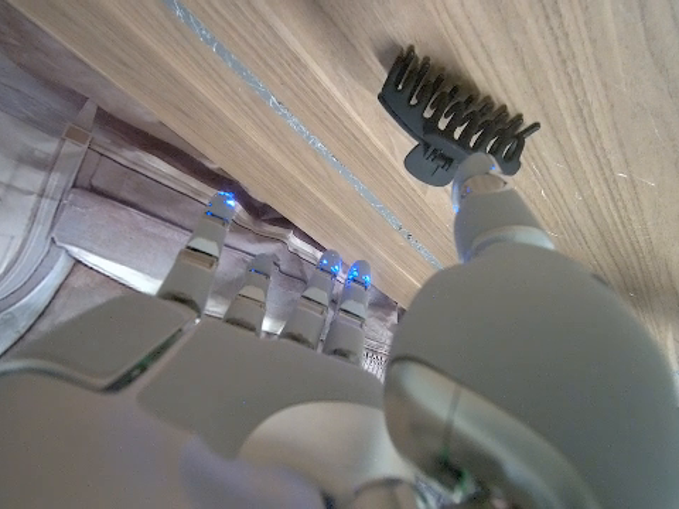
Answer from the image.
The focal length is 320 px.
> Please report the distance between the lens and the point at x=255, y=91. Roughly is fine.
The camera is 32 cm from the point at x=255, y=91.
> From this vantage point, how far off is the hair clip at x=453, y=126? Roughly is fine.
Depth: 22 cm.
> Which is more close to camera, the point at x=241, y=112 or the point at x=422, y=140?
The closer one is the point at x=422, y=140.
